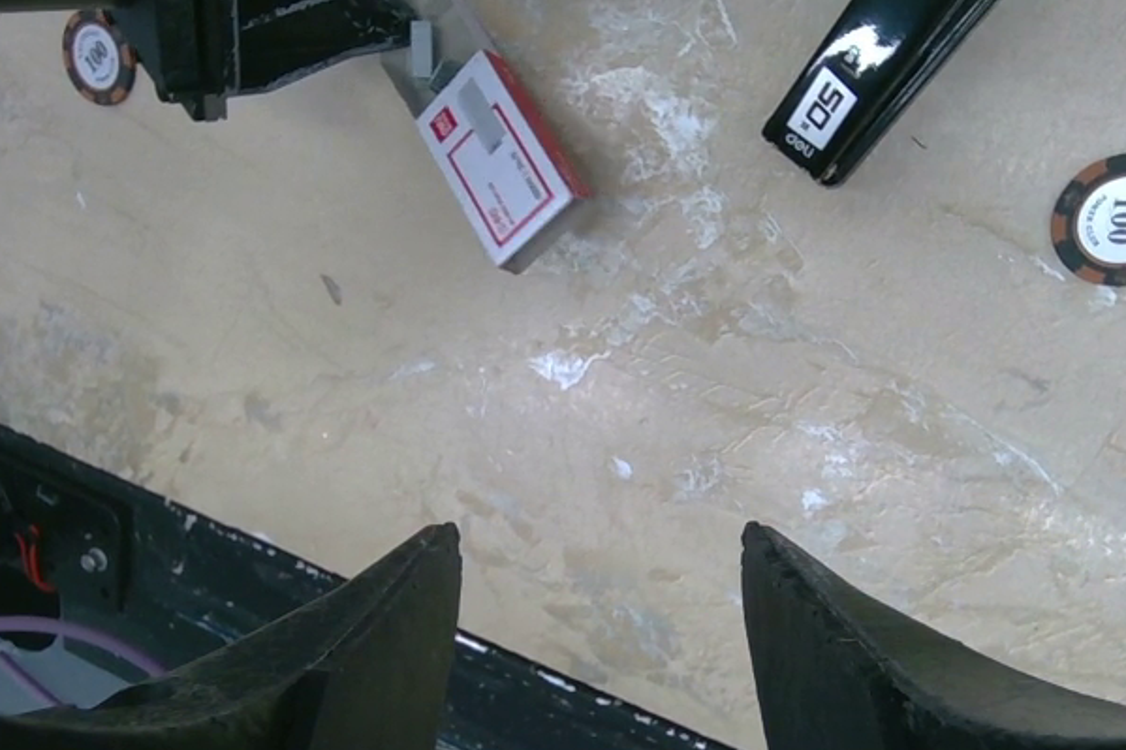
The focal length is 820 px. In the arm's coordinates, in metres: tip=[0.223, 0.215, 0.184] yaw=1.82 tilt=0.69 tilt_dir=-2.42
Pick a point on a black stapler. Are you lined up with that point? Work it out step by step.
Black stapler: pixel (891, 66)
Going straight down, the gripper lands at: (761, 423)
Error right in the image ~ 0.041 m
Error up in the image ~ 0.111 m
Image right, in the arm's axes = (cos(yaw), sin(yaw)) = (cos(1.82), sin(1.82)) = (-0.247, 0.969)
Image up, in the arm's axes = (-sin(yaw), cos(yaw)) = (-0.969, -0.247)
Move = error right * image right + error up * image up = 0.041 * (-0.247, 0.969) + 0.111 * (-0.969, -0.247) = (-0.118, 0.012) m
Target = tip + move = (0.223, 0.215) + (-0.118, 0.012) = (0.105, 0.227) m
Length of the move = sqrt((-0.118)**2 + 0.012**2) = 0.119 m
Lined up (within 0.02 m)? 0.119 >= 0.02, so no
